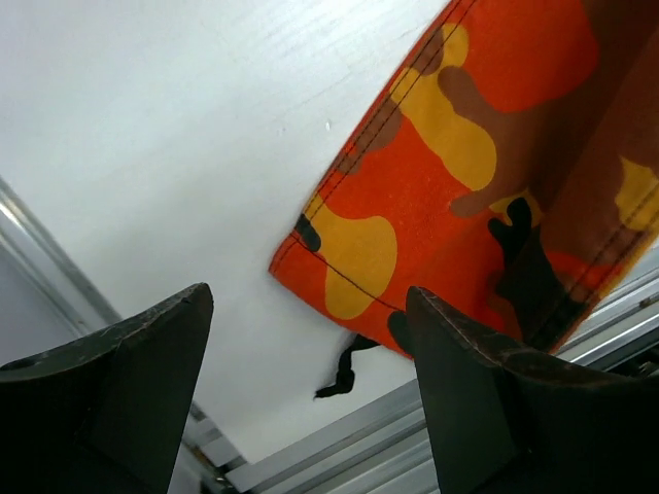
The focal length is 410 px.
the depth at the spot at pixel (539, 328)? I'd say 19.2 centimeters.
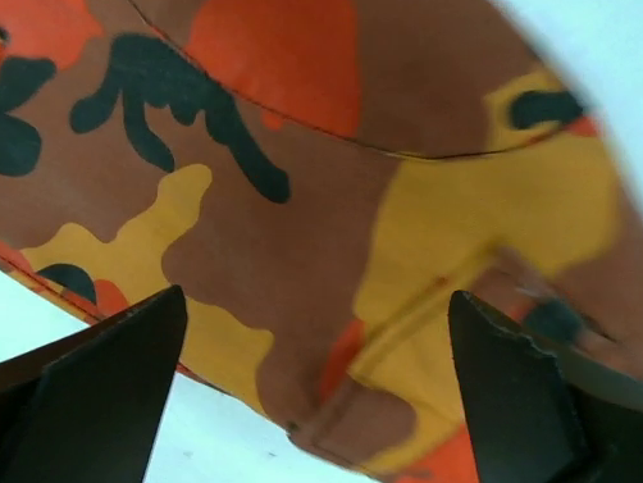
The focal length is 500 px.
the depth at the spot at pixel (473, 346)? I'd say 12.7 centimeters.
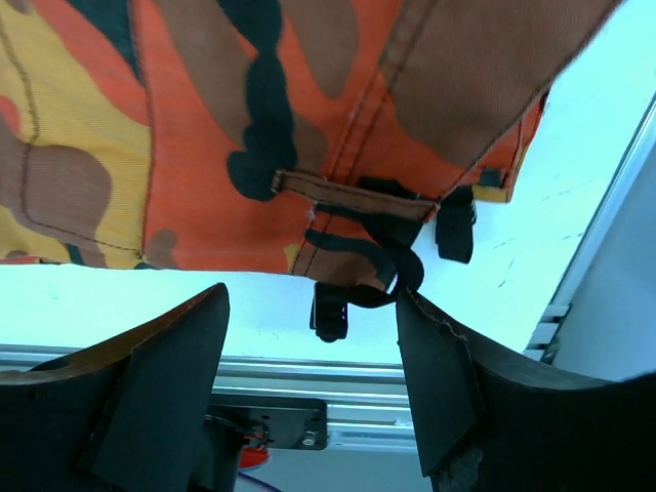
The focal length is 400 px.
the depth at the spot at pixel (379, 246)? I'd say 17.4 centimeters.
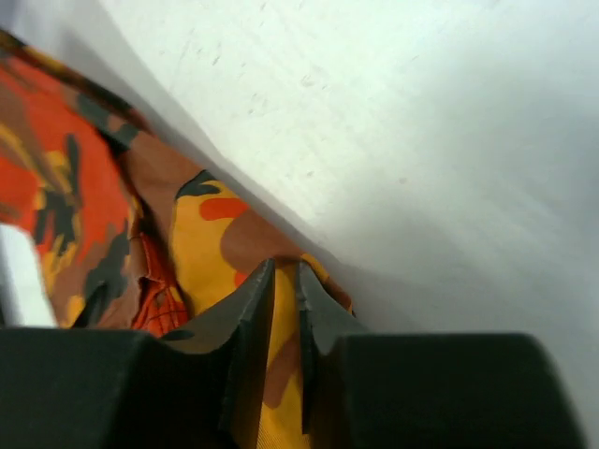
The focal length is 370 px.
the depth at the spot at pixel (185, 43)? I'd say 21.3 centimeters.
